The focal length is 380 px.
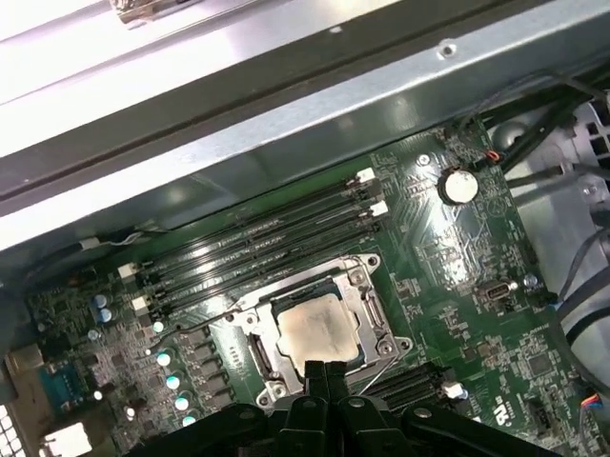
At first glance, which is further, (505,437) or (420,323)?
(420,323)

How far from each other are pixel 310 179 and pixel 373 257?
0.062 metres

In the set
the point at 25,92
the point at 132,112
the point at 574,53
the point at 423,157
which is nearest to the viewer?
the point at 132,112

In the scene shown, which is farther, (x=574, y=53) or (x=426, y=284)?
(x=426, y=284)

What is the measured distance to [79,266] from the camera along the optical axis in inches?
8.85

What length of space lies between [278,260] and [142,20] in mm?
187

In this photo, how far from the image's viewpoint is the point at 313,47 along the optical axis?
0.269 ft

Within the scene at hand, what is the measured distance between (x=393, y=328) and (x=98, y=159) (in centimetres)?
19.7

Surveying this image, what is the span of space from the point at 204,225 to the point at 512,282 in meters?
0.187

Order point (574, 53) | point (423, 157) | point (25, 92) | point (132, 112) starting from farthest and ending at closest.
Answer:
point (25, 92)
point (423, 157)
point (574, 53)
point (132, 112)

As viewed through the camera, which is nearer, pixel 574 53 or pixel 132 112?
pixel 132 112

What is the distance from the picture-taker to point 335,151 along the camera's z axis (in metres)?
0.197

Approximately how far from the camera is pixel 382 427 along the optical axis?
100mm

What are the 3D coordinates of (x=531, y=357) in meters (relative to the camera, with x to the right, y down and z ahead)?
(0.143, 0.078, 0.235)

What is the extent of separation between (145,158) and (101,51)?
226mm

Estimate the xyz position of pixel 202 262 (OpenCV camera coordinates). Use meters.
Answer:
(-0.061, 0.018, 0.230)

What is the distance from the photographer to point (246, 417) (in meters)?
0.109

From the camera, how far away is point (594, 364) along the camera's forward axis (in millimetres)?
249

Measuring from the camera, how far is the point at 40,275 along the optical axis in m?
0.194

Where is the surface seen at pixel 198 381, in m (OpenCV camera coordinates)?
(-0.064, 0.092, 0.232)

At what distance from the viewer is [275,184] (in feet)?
0.727

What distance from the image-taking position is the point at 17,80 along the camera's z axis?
25.3 cm

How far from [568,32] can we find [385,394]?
20.2cm
